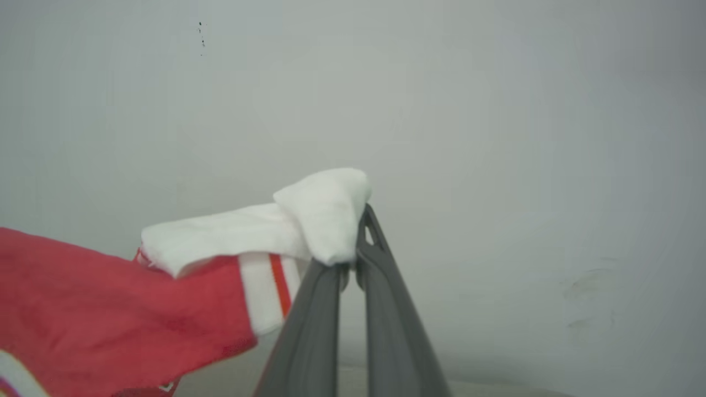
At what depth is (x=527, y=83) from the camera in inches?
14.99

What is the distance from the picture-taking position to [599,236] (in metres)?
0.43

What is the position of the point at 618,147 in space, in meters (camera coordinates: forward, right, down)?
(0.388, 0.401, -0.072)

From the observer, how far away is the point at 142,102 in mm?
469

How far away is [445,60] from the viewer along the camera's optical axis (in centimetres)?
38.8

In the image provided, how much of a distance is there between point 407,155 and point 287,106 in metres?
0.21

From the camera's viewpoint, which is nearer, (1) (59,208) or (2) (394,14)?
(2) (394,14)

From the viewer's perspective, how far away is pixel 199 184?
500 mm

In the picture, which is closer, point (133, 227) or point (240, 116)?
point (240, 116)

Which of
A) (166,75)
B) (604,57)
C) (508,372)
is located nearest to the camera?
(604,57)

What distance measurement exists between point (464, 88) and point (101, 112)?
0.64m

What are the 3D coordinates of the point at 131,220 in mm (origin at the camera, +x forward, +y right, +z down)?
(553, -460, 53)

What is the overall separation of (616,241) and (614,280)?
76mm

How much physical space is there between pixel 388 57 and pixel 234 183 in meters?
0.34

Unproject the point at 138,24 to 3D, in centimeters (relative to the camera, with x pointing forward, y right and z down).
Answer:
(42.5, -34.9, -28.1)

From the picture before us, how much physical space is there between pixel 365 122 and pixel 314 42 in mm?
141

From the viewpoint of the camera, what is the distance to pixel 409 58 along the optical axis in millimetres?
393

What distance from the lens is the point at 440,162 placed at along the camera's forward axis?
0.43 metres

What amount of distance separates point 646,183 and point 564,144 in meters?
0.15

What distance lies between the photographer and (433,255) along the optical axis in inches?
18.81

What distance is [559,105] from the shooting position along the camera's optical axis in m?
0.38

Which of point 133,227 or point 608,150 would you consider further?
point 133,227

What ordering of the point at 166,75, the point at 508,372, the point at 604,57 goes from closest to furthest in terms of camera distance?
1. the point at 604,57
2. the point at 166,75
3. the point at 508,372
